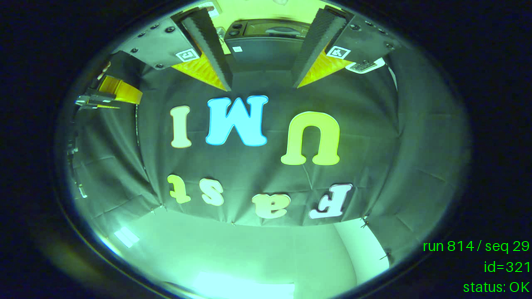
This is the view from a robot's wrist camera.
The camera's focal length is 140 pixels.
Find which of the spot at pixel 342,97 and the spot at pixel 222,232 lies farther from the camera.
spot at pixel 222,232
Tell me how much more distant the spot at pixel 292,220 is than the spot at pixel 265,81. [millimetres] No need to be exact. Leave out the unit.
181
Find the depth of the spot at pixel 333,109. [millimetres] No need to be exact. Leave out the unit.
660
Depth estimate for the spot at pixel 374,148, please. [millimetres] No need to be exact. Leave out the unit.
681
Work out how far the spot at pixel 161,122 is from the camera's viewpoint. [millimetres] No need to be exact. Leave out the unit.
747
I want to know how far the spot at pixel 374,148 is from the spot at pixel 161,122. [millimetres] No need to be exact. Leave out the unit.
1526
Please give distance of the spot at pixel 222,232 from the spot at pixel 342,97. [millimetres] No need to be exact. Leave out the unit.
2674
